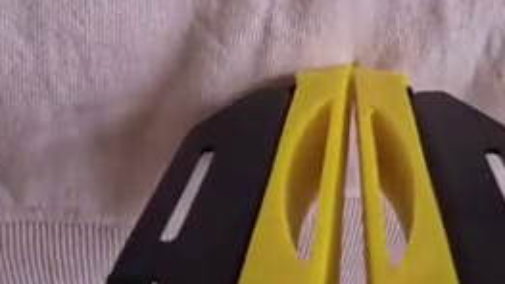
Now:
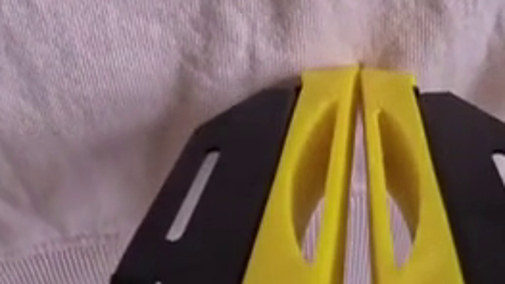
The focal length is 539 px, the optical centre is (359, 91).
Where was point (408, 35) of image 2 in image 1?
[407, 39]
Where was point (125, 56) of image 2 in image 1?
[138, 6]
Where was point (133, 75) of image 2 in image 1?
[140, 27]
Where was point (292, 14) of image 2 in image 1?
out of view
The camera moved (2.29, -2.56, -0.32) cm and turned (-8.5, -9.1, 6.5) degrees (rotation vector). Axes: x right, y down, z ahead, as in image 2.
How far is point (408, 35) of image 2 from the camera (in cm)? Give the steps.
Same point in image 1: (407, 39)
Lens distortion: small
Without the rotation = (407, 39) rotated by (8.5, 9.1, -6.5) degrees = (486, -57)
Shift in y = -57 − 35 = -92 px
Pixels from centre = -57 − 91 = -148 px
Depth = (focal length × move down − pixels from centre × move ahead) ÷ shift = (539 × (-2.56) − (-148) × (-0.32)) ÷ (-92) = (-1379.84 − 47.36) ÷ (-92) = -1427.2 ÷ (-92) = 15.5 cm
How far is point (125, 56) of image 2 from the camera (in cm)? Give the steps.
Same point in image 1: (138, 6)
Lens distortion: too large to triangulate
Depth by eye ≈ 13.0 cm
